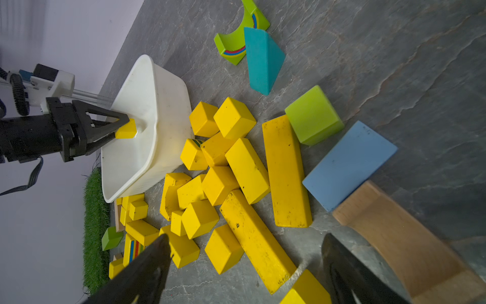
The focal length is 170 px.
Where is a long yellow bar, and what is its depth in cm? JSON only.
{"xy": [259, 242], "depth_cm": 16.3}
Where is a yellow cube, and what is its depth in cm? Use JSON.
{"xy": [127, 130], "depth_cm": 31.3}
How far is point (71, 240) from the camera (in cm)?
58.2
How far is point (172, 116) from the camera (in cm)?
22.0
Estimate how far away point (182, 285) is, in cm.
25.8
